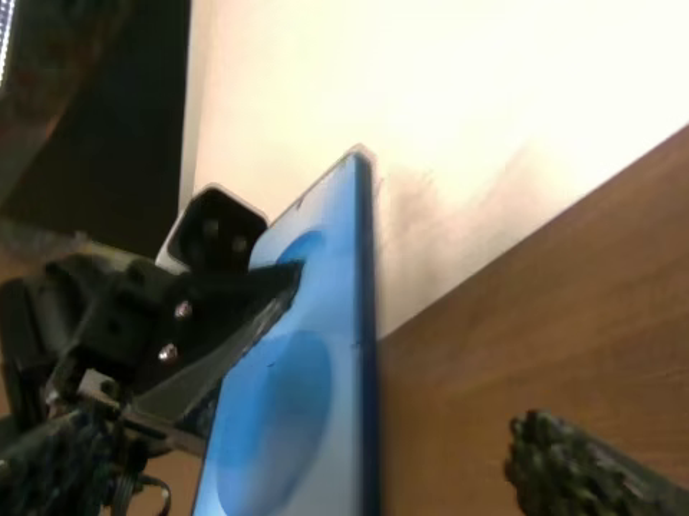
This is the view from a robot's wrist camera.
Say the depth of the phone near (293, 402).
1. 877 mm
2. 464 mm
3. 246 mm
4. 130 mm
4
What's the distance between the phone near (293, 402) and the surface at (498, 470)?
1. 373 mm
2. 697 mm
1
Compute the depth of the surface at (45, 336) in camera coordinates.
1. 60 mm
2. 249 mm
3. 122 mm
2
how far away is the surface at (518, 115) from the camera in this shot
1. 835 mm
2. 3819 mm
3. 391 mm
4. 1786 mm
3
